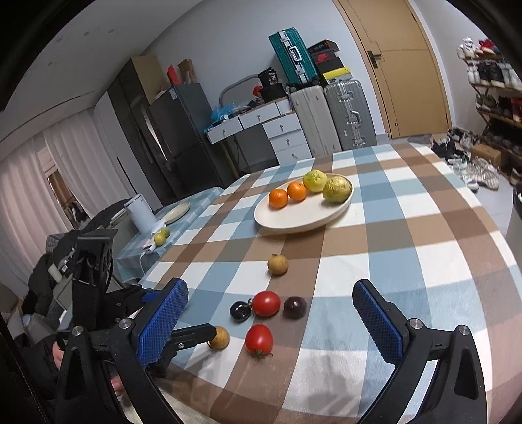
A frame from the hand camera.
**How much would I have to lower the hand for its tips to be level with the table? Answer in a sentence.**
To bring its tips level with the table, the hand must descend 101 mm.

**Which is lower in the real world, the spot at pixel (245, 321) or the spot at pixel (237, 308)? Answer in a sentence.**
Of the spot at pixel (245, 321) and the spot at pixel (237, 308), the spot at pixel (245, 321) is lower.

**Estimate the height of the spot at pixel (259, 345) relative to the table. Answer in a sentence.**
Measured up from the table, the spot at pixel (259, 345) is at 23 mm.

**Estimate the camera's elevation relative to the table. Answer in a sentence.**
The lens's height over the table is 194 mm.

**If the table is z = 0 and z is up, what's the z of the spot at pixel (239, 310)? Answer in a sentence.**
Measured up from the table, the spot at pixel (239, 310) is at 19 mm.

